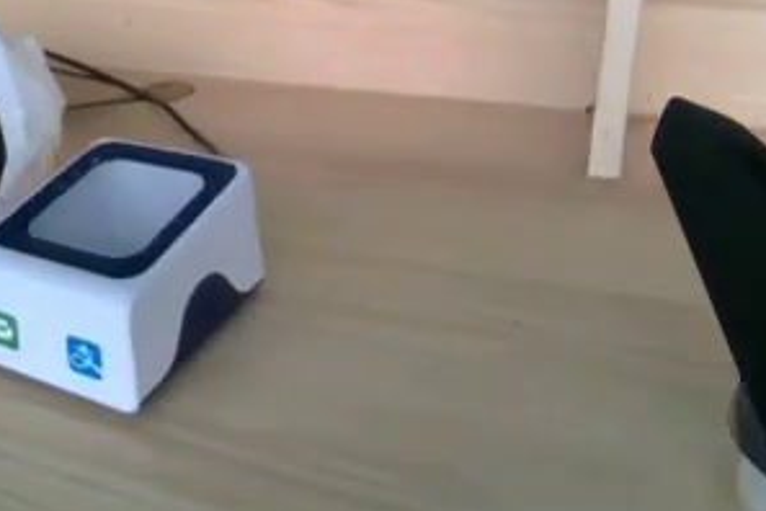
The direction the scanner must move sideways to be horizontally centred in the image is right.
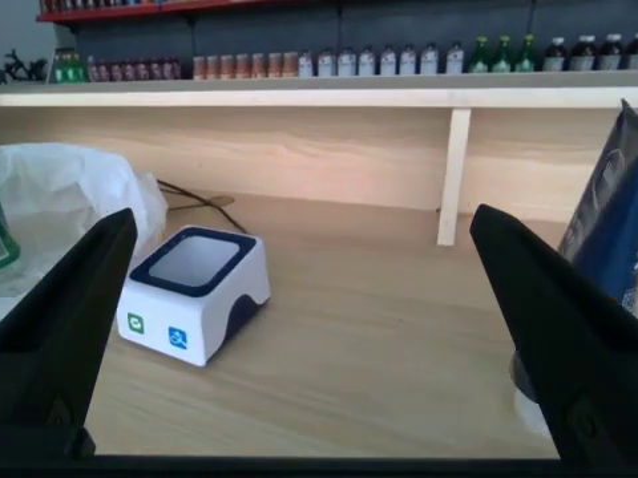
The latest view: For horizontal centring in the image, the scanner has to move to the right.
